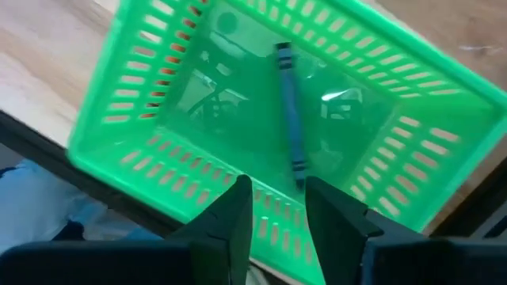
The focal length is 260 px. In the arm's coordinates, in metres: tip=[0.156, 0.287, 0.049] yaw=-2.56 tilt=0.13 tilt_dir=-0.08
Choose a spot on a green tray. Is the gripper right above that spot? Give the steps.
Green tray: pixel (277, 118)
Spot straight below the gripper: (284, 145)
Gap right in the picture ≈ -0.005 m
Gap up in the picture ≈ 0.018 m
Picture right, in the arm's axes = (cos(yaw), sin(yaw)) = (cos(-2.56), sin(-2.56)) = (-0.836, -0.549)
Picture up, in the arm's axes = (-sin(yaw), cos(yaw)) = (0.549, -0.836)
Move = gap right × picture right + gap up × picture up = -0.005 × (-0.836, -0.549) + 0.018 × (0.549, -0.836) = (0.014, -0.012) m
New position = tip + move = (0.156, 0.287) + (0.014, -0.012) = (0.170, 0.275) m
Length of the move = √(0.014² + (-0.012)²) = 0.018 m
Lined up (within 0.02 m)? 0.018 < 0.02, so yes
